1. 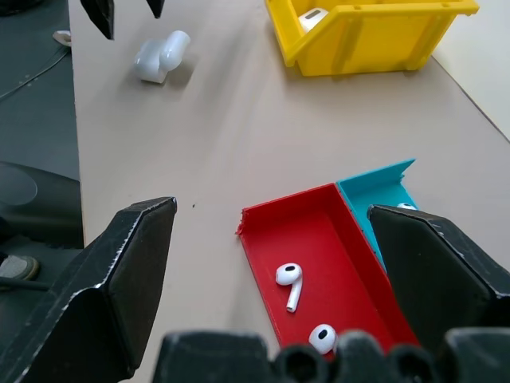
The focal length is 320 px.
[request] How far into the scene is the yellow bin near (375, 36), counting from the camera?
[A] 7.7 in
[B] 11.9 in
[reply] B
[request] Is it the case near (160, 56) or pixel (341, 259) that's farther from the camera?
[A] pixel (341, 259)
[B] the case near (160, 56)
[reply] B
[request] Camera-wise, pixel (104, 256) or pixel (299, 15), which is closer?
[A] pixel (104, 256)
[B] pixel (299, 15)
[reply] A
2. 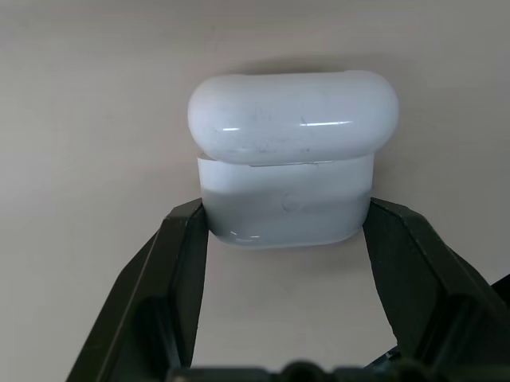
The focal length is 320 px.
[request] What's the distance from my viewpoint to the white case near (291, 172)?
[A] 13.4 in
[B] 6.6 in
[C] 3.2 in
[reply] C
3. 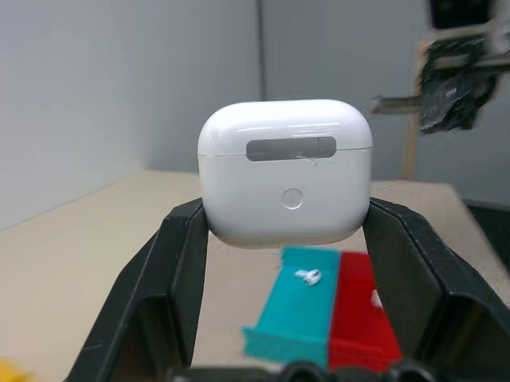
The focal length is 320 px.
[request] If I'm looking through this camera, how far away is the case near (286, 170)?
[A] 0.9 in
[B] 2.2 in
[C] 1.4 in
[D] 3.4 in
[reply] D
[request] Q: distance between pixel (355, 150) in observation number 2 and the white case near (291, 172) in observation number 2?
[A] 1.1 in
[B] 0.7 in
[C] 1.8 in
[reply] B
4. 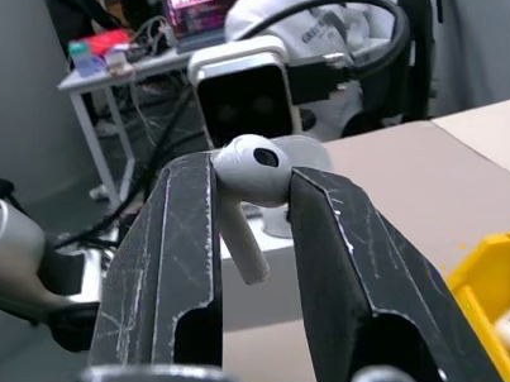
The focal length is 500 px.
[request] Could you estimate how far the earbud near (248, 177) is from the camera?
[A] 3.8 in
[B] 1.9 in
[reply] A
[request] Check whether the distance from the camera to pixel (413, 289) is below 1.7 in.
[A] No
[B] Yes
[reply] A
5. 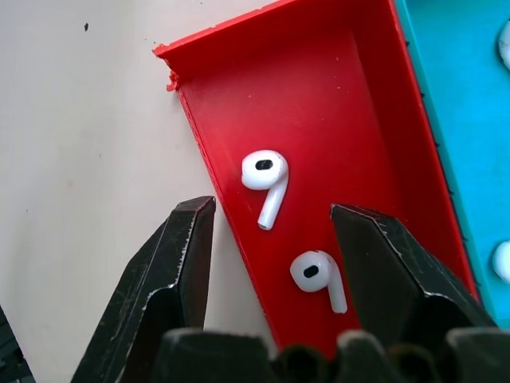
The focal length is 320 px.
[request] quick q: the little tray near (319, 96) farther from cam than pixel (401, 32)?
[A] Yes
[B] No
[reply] A
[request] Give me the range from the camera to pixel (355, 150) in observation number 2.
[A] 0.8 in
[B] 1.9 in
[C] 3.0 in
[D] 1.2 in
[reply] C
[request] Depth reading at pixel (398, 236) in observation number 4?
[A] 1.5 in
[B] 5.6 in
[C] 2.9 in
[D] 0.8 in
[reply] C
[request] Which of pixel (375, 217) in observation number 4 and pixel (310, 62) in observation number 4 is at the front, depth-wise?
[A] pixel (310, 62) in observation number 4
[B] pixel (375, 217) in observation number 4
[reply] B
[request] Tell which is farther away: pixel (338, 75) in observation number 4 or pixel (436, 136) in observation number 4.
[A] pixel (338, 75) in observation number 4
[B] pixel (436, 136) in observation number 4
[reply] B
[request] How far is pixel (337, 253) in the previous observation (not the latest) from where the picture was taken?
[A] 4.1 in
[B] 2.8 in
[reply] B
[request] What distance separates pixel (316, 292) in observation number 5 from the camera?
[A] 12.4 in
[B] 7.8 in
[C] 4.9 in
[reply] C
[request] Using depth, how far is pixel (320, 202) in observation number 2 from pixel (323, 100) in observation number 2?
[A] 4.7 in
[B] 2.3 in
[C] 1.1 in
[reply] C
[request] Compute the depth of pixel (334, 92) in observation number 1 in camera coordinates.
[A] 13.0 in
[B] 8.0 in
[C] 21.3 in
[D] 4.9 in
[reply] A
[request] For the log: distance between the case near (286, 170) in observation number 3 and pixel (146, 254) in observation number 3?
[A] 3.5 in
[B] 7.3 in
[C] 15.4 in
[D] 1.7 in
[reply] D
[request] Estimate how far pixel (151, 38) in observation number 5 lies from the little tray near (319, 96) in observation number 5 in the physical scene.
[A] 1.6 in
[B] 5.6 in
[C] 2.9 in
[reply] C
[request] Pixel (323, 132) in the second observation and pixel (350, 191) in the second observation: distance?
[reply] 0.8 in
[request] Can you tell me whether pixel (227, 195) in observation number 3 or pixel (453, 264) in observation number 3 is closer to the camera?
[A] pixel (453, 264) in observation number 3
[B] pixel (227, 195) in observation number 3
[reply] A
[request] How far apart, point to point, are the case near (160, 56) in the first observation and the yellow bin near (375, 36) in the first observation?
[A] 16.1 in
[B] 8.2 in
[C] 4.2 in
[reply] B
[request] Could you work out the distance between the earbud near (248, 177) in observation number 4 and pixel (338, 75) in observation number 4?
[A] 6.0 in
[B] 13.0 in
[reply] A
